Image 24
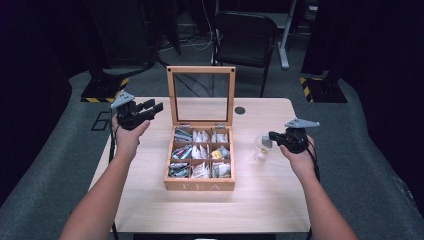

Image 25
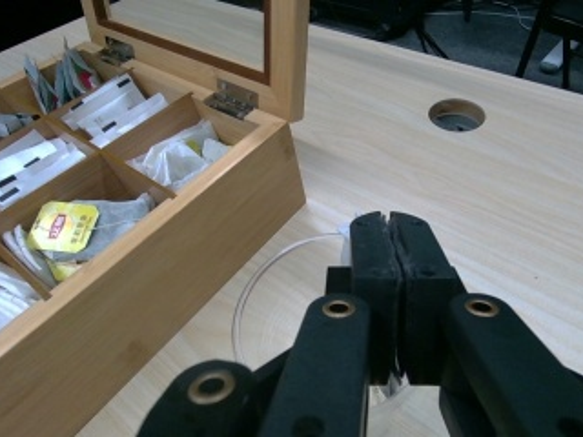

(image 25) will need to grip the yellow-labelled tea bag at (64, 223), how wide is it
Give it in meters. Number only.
0.031

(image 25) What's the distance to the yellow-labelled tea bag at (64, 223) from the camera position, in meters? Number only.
0.215

